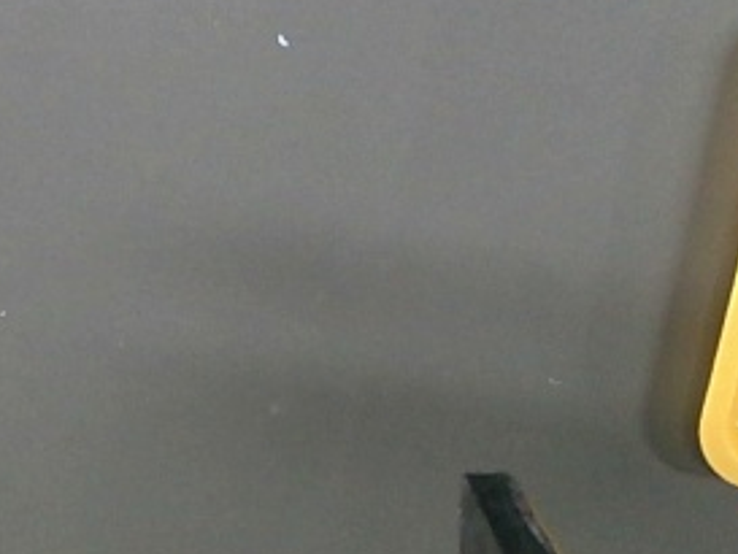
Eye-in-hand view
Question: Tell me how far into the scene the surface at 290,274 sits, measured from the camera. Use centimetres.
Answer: 58

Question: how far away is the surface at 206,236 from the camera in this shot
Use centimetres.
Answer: 57

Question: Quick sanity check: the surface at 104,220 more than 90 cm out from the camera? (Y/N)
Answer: N.

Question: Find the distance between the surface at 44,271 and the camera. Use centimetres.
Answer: 56

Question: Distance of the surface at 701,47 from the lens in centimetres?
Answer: 57

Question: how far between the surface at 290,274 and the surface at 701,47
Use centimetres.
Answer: 25

